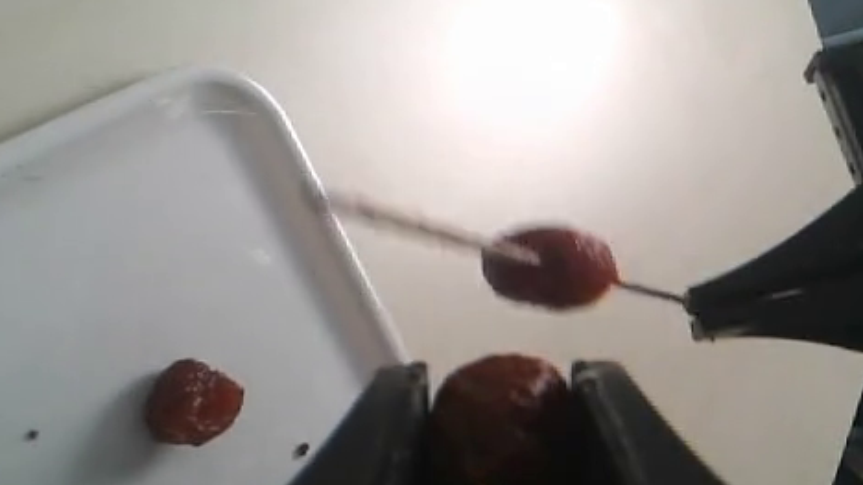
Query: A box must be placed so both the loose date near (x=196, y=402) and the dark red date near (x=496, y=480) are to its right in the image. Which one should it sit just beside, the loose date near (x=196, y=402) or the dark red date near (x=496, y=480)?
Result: the loose date
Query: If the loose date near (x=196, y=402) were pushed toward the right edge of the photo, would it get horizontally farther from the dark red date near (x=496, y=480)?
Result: no
